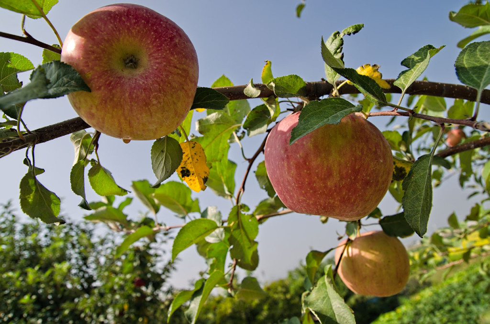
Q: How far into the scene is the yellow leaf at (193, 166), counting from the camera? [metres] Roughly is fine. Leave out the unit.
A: 0.33
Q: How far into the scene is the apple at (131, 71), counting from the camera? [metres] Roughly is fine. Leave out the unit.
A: 0.23
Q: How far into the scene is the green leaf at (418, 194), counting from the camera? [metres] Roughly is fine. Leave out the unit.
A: 0.24
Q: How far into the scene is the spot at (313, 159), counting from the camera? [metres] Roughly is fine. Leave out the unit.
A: 0.27
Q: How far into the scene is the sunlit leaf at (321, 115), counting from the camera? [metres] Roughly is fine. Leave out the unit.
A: 0.22
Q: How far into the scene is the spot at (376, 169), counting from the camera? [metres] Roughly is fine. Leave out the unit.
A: 0.27
